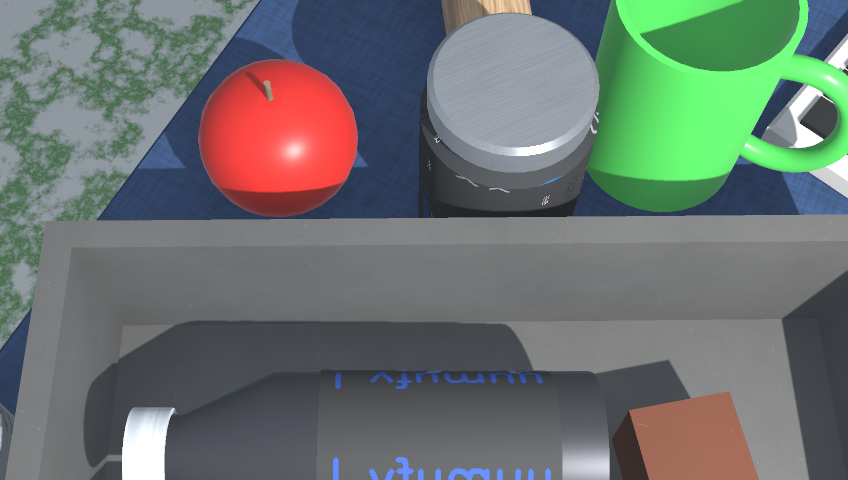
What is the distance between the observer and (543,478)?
33.7cm

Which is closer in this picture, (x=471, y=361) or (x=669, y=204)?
(x=471, y=361)

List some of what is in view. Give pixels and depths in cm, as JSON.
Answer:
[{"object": "mug", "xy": [700, 114], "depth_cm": 39.1}]

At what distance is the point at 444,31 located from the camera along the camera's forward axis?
50.0 cm

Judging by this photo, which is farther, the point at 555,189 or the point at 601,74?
the point at 601,74

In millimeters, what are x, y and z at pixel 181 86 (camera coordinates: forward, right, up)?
(1207, -272, 172)

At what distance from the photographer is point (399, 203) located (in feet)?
1.508

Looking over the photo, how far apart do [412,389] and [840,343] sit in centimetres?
17.5

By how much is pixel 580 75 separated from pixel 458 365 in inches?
5.03

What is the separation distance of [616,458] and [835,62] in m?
0.207

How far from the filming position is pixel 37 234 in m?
1.124

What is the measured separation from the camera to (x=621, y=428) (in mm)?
394

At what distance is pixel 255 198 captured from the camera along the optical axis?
420 mm

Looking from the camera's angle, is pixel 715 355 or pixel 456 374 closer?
pixel 456 374

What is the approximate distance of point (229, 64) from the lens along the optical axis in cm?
49.1

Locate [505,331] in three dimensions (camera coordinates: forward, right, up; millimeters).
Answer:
(431, 33, -37)

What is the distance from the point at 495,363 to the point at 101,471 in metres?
0.155

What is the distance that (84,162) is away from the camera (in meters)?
1.163
